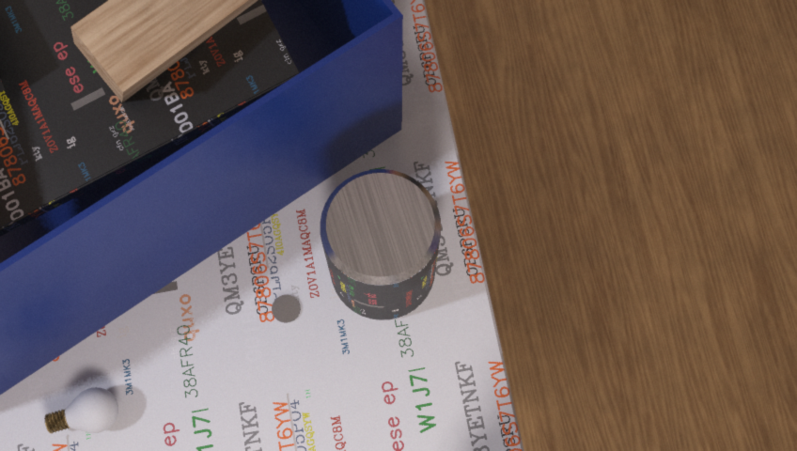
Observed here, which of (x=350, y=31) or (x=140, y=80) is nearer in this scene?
(x=140, y=80)

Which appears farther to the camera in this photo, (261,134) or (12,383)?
(12,383)

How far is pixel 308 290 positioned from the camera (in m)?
0.705

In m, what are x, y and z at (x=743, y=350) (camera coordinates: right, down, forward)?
(0.505, 0.184, 1.462)

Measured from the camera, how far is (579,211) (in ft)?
5.006

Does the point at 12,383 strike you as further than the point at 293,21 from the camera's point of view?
No

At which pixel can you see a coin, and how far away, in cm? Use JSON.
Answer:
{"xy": [286, 308], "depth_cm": 69.9}

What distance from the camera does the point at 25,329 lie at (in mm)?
618

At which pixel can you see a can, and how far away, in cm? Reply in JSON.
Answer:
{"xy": [381, 242], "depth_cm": 60.1}

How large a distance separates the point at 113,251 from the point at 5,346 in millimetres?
95

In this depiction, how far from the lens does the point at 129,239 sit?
60.2 centimetres

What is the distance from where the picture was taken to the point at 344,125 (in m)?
0.665

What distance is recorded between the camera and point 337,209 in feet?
1.993

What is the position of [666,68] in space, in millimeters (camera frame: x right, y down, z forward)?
(429, -252, 1598)

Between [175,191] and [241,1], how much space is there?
121 mm

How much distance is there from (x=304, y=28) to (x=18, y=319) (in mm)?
307

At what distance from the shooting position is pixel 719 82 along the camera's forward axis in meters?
1.591

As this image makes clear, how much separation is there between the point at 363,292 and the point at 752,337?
1011 millimetres

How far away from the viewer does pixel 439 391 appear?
684 mm
